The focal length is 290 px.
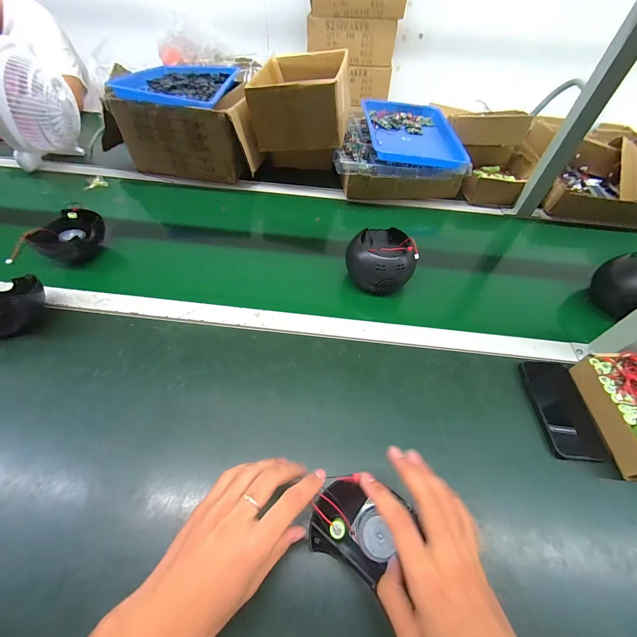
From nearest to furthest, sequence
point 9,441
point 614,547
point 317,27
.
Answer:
point 614,547 → point 9,441 → point 317,27

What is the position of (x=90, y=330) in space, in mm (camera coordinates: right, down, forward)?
(-387, 20, 498)

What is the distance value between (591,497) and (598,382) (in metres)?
0.157

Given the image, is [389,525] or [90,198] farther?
[90,198]

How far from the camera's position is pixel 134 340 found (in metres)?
0.489

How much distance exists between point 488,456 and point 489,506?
0.193 feet

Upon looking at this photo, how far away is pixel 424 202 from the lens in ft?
2.730

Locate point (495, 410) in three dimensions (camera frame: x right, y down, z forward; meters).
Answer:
(0.264, 0.137, 0.437)

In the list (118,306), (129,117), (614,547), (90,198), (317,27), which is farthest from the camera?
(317,27)

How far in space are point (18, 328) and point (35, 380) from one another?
0.380 ft

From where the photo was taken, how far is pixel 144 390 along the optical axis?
0.440 metres

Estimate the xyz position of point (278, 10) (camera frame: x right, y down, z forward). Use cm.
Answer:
(-21.4, -164.0, 156.2)

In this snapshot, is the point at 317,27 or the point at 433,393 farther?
the point at 317,27

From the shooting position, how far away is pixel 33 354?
46.4 centimetres

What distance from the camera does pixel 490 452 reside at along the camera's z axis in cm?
39.8

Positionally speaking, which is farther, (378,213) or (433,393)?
(378,213)

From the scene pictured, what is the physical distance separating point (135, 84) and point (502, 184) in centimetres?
98.6

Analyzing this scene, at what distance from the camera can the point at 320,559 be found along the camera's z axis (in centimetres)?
33.0

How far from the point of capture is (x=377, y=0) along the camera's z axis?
145.1cm

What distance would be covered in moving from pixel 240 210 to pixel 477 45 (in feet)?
5.960

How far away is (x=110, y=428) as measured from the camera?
0.410m

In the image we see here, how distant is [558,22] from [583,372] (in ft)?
5.919

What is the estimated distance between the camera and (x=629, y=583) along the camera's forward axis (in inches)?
12.76
